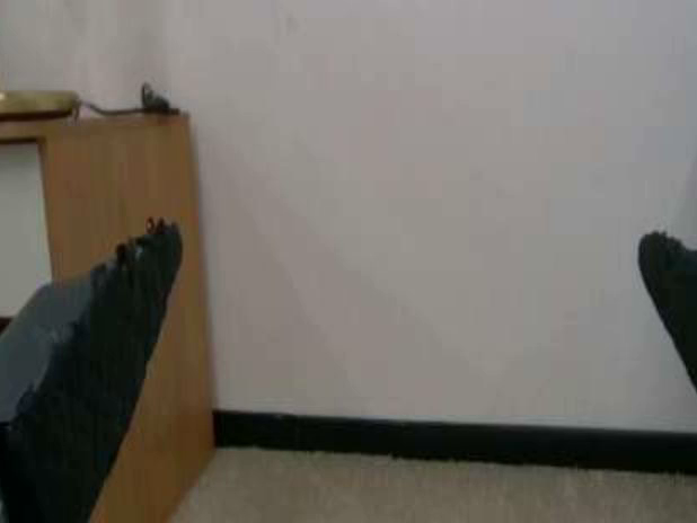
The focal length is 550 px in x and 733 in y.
Next: depth of the spot at pixel (306, 113) minus depth of the spot at pixel (41, 470). Round it. Say it as you would aloud.
seventy-eight centimetres
